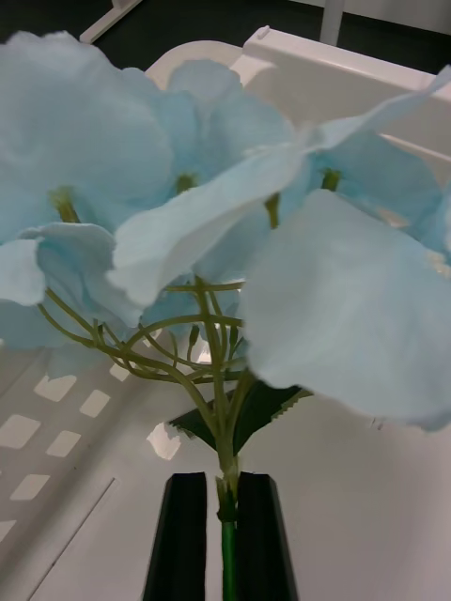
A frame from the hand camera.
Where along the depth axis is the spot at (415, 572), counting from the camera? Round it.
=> Approximately 7 in.
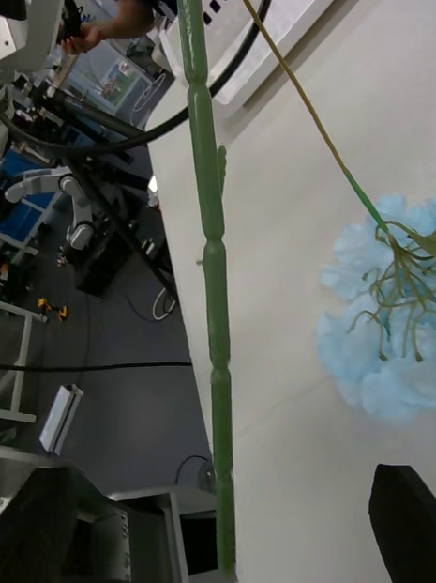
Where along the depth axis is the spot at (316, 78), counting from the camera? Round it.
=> Approximately 20 in.
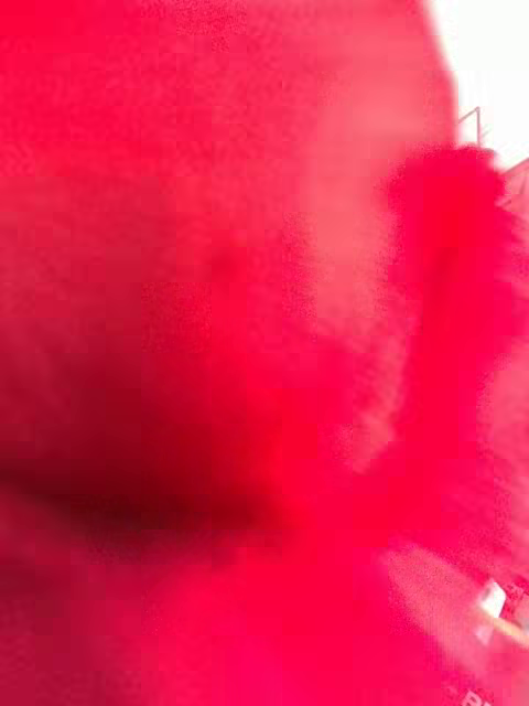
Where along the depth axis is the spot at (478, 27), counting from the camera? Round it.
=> Approximately 100 in.
